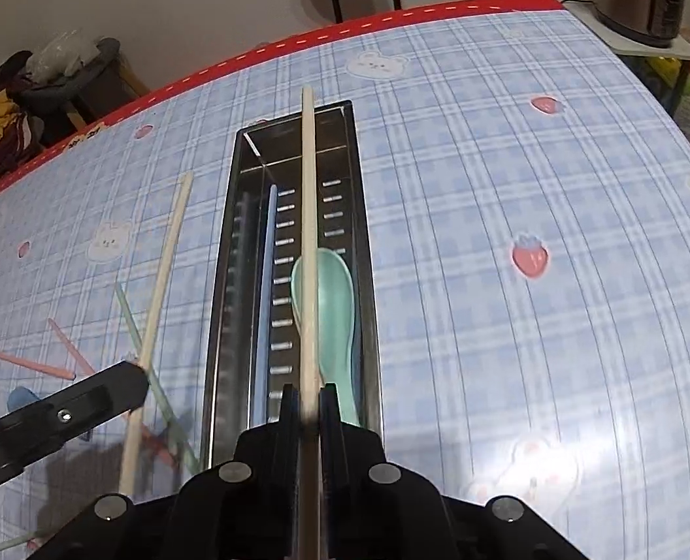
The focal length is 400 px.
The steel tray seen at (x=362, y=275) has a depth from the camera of 8 inches.
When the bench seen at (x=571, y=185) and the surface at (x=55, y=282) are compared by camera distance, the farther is the surface at (x=55, y=282).
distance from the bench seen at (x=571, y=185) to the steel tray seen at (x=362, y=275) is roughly 7 inches
